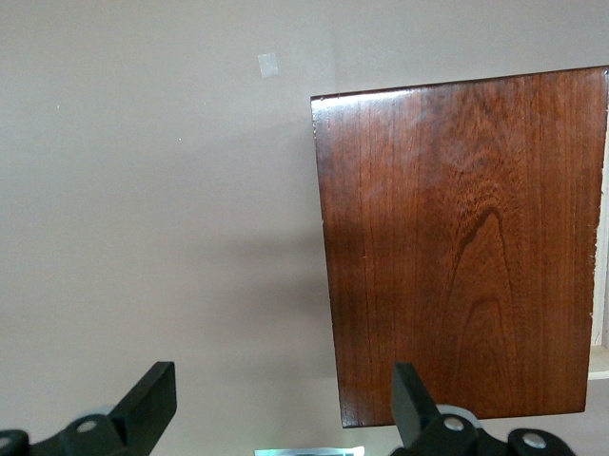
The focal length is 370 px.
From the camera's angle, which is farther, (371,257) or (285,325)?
(285,325)

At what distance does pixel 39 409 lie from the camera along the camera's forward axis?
2.132 ft

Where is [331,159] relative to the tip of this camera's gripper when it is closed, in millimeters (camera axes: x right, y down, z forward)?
(32, -128, 167)

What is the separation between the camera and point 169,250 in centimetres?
57.5

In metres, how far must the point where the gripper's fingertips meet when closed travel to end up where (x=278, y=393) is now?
0.512

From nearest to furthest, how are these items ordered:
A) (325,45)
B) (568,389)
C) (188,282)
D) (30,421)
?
(568,389), (325,45), (188,282), (30,421)

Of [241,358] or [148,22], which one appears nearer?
[148,22]

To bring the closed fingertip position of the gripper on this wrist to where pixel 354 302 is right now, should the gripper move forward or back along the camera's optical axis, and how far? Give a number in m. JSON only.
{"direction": "forward", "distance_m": 0.196}

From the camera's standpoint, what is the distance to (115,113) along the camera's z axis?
20.84 inches

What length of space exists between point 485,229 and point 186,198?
411 mm

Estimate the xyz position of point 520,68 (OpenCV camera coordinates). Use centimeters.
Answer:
(29.0, -22.3, 49.9)

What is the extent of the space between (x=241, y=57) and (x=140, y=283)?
1.241ft

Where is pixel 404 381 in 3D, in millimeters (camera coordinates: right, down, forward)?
(35, 53, 131)

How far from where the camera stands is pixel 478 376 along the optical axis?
0.375 metres

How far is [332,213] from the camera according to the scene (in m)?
0.342

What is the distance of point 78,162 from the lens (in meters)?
0.547

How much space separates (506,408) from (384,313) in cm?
16.9

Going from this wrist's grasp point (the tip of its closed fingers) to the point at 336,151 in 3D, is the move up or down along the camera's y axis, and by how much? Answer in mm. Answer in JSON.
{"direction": "up", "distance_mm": 134}

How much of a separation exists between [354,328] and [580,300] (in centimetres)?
22.1

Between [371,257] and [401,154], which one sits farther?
[371,257]

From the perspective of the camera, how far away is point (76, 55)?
51.3cm

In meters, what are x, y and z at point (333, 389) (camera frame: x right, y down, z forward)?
(0.044, 0.268, 0.622)

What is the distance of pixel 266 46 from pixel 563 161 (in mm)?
386

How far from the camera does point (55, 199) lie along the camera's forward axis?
1.842 ft

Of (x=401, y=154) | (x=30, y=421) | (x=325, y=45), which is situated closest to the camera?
(x=401, y=154)

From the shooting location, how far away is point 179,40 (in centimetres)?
50.4

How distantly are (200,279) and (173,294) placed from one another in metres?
0.053
